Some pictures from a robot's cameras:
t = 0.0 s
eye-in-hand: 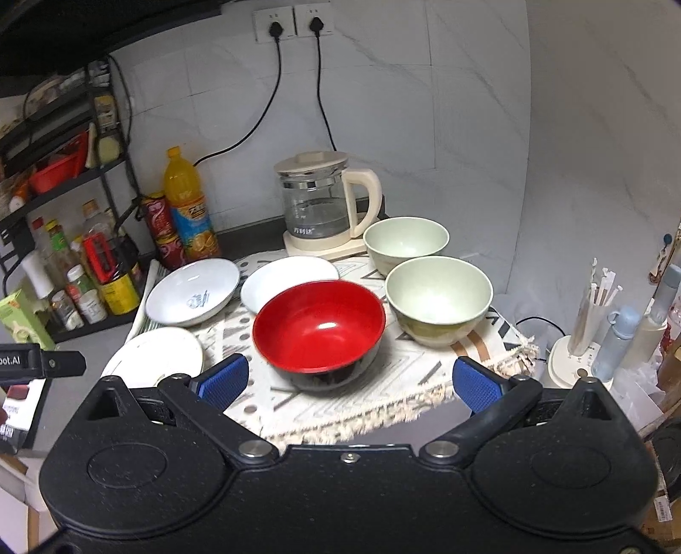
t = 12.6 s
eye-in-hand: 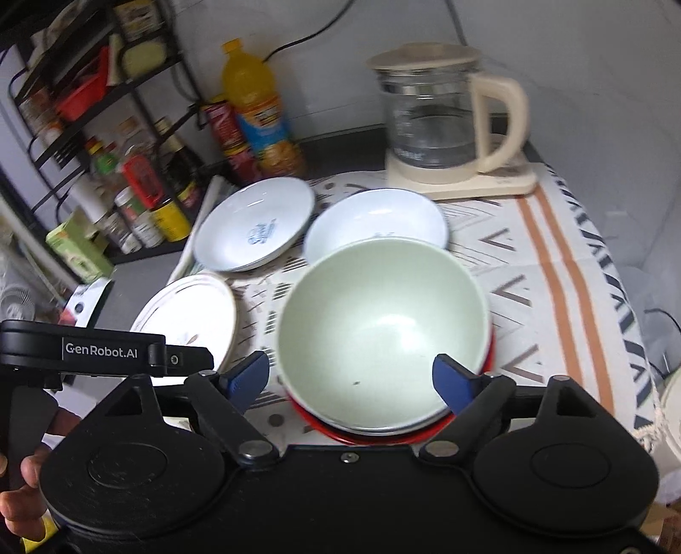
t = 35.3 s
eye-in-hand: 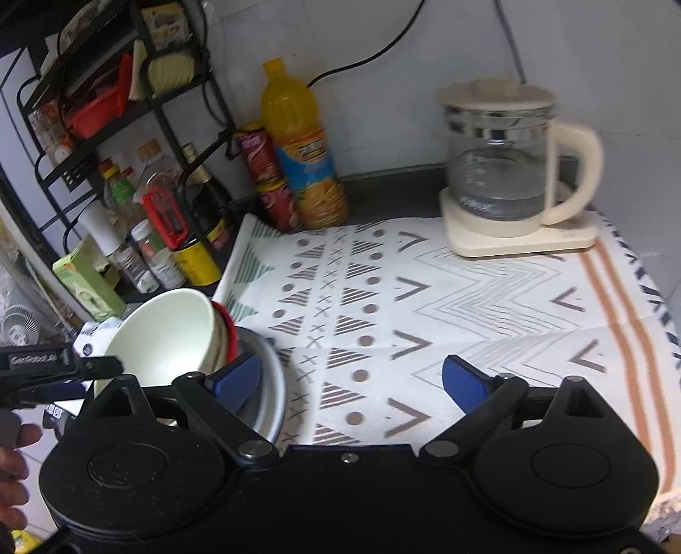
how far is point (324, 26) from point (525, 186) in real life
The distance separating point (525, 186) and point (324, 26) is roughly 357 mm.
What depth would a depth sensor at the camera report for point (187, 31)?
The camera's distance to point (187, 31) comes out to 322 mm.
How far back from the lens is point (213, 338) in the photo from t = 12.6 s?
The image puts point (213, 338) in the photo from t = 12.6 s at a depth of 362 mm.
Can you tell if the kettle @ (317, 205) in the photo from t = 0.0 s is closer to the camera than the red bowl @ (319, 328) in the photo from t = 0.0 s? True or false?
false
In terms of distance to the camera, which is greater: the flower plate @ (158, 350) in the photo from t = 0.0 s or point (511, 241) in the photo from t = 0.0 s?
Of the flower plate @ (158, 350) in the photo from t = 0.0 s and point (511, 241) in the photo from t = 0.0 s, the camera is farther from point (511, 241) in the photo from t = 0.0 s.
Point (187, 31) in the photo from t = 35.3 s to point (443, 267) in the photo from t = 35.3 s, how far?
Measured in 3D, the distance from point (187, 31) in the photo from t = 35.3 s to point (443, 267) in the photo from t = 35.3 s is 523 mm.
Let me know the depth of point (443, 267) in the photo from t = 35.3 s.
As far as I can tell, point (443, 267) in the photo from t = 35.3 s is 391 mm from the camera.
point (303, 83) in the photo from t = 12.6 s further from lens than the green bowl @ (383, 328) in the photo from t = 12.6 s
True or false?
true
